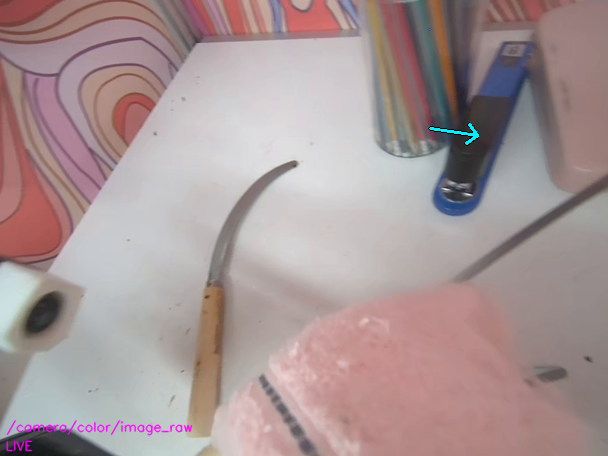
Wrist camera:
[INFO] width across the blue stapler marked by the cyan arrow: 3.3 cm
